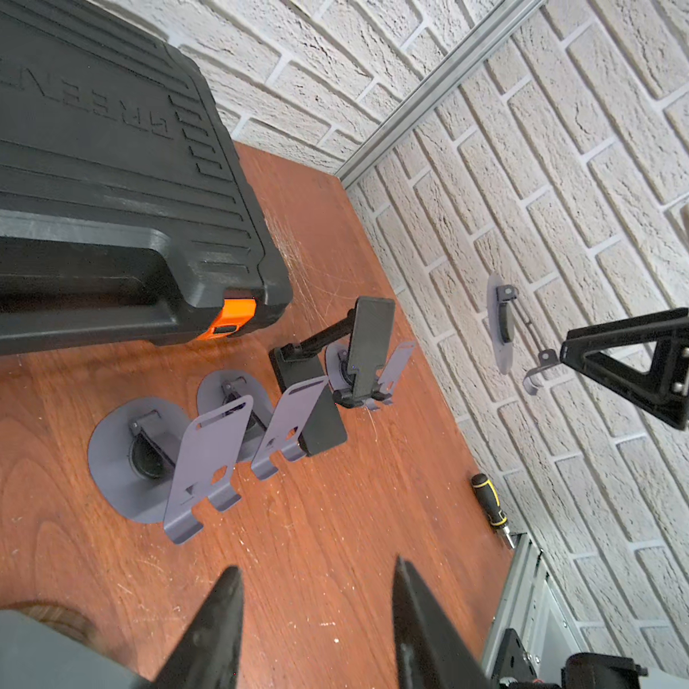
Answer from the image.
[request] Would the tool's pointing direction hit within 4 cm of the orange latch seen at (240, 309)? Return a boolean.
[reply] false
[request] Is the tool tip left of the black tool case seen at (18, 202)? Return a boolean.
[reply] false
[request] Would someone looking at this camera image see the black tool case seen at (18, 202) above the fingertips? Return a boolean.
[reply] true
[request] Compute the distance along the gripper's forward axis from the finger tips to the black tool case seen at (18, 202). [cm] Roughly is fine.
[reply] 17 cm
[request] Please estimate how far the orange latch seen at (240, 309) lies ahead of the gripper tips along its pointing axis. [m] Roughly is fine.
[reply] 0.24 m
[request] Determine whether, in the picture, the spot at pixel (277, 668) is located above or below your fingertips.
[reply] below
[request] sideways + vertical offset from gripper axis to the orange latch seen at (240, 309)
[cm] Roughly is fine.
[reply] left by 7 cm and down by 3 cm
